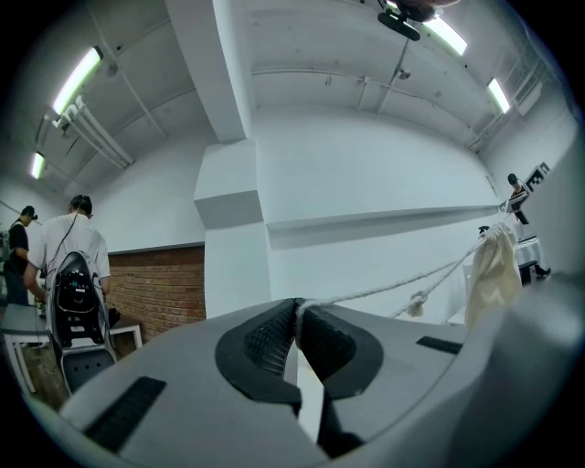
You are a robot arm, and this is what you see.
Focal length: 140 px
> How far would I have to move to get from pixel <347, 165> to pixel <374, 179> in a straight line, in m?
About 0.260 m.
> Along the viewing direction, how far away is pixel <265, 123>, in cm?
Maybe 128.0 cm.
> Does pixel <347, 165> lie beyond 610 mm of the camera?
Yep.
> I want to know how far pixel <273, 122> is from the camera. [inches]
The depth is 50.8 in.
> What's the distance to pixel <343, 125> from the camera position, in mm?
It's roughly 1291 mm from the lens.
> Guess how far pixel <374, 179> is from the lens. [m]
1.047 m.
